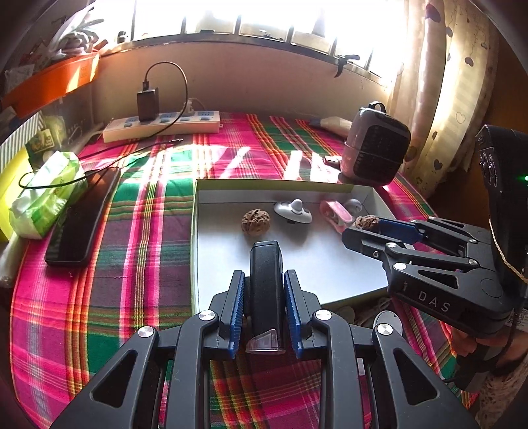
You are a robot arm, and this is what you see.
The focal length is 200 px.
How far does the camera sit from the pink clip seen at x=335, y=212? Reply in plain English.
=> The camera sees the pink clip seen at x=335, y=212 at a depth of 22.7 cm.
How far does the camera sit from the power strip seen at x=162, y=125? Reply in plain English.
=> The camera sees the power strip seen at x=162, y=125 at a depth of 32.2 cm.
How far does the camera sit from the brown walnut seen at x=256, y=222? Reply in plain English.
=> The camera sees the brown walnut seen at x=256, y=222 at a depth of 19.5 cm.
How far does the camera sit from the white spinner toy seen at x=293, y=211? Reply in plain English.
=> The camera sees the white spinner toy seen at x=293, y=211 at a depth of 21.4 cm.
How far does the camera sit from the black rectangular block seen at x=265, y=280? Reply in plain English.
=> The camera sees the black rectangular block seen at x=265, y=280 at a depth of 11.1 cm.
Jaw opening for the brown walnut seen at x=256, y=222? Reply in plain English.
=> A gripper closing on the brown walnut seen at x=256, y=222 needs an opening of about 2.8 cm.
